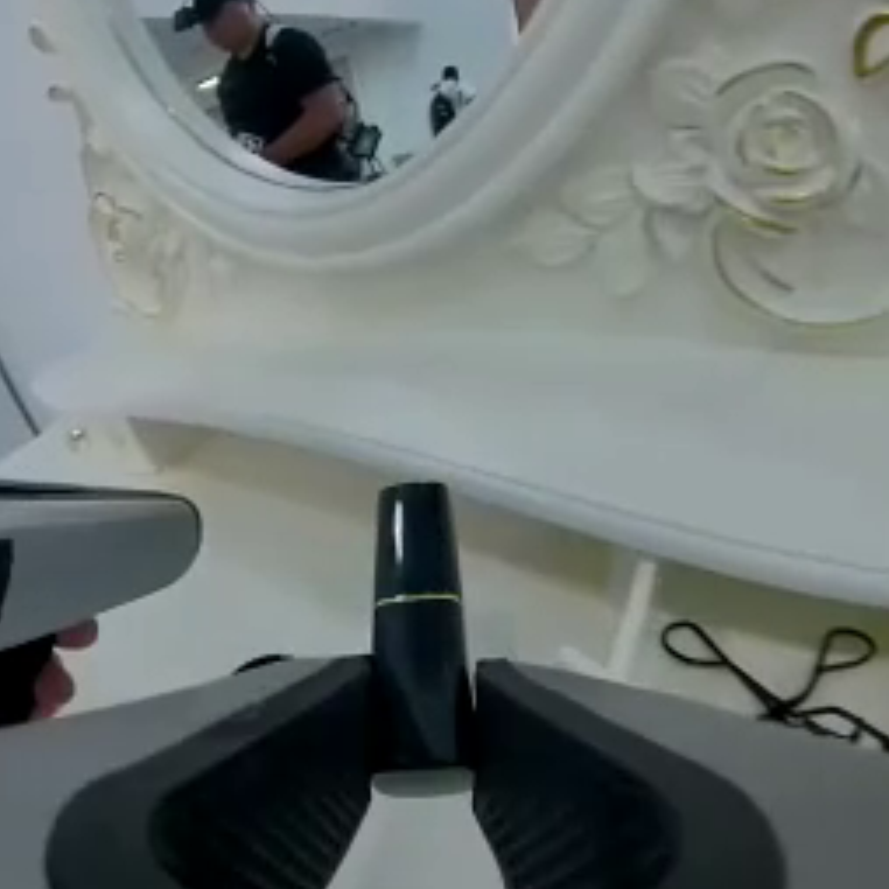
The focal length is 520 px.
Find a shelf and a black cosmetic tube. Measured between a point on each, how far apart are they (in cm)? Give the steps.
Shelf: pixel (715, 442), depth ~ 18.3 cm
Black cosmetic tube: pixel (418, 617), depth ~ 11.5 cm
Offset across the image ~ 11.6 cm
Depth offset = 18.3 - 11.5 = 6.8 cm
Straight-line distance = sqrt(offset across the image**2 + depth offset**2) = sqrt(11.6**2 + 6.8**2) = 13.4 cm
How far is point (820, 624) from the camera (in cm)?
17.2
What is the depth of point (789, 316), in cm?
21.2
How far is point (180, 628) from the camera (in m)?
0.28
